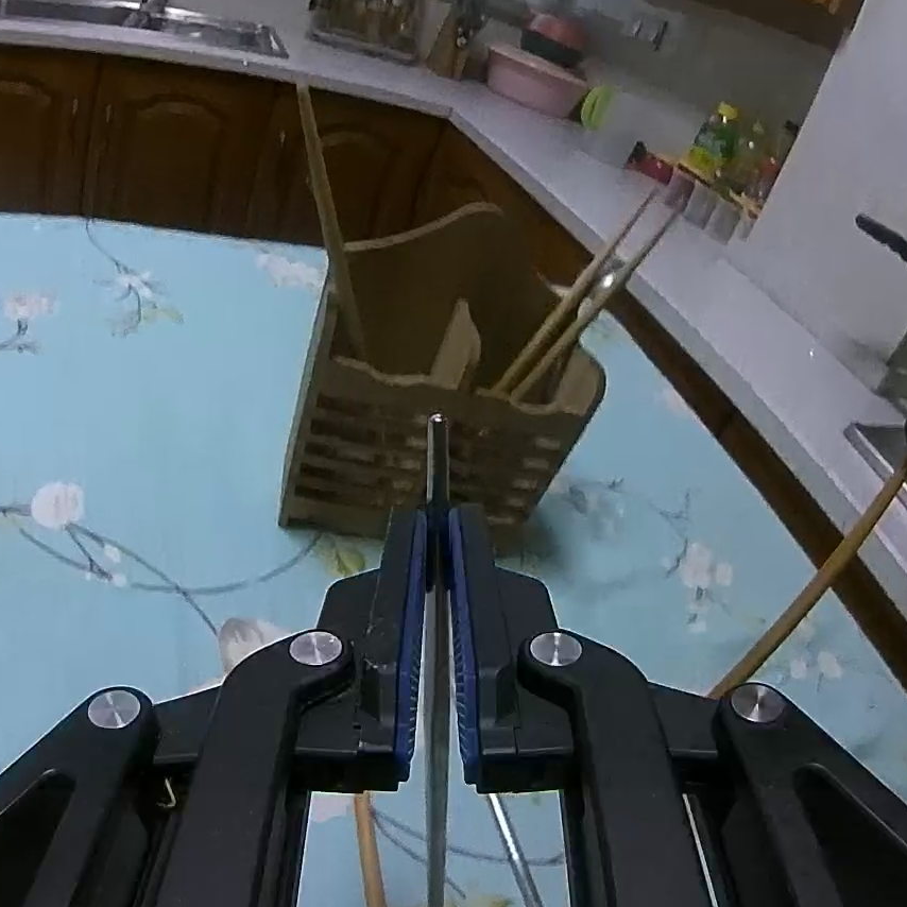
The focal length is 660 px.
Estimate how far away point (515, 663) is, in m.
0.073
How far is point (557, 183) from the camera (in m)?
1.013
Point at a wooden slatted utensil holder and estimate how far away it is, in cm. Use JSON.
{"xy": [357, 438], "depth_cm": 32.6}
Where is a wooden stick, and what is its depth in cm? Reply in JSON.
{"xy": [900, 476], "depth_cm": 18.6}
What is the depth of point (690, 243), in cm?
100.7
